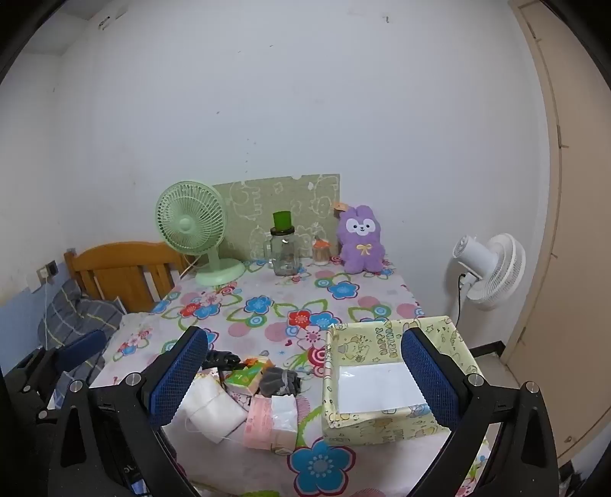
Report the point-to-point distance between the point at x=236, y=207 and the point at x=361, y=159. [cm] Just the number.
45.0

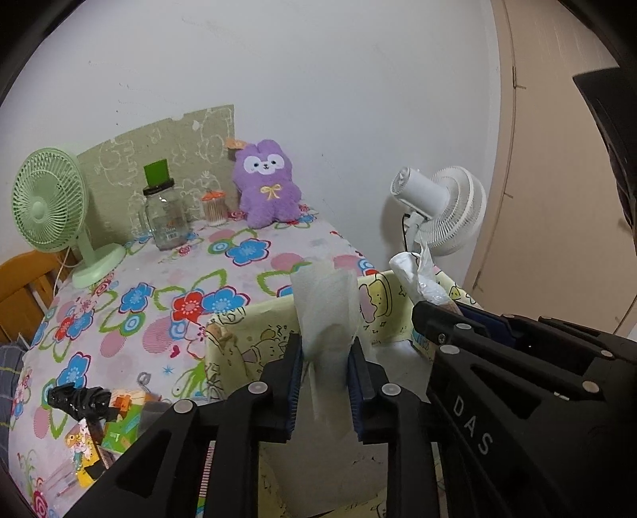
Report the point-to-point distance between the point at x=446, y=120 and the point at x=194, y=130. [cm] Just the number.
81.2

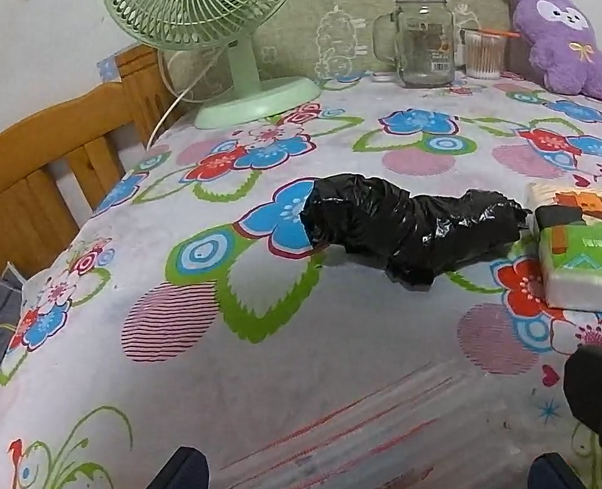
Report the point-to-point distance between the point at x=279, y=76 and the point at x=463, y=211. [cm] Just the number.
52.4

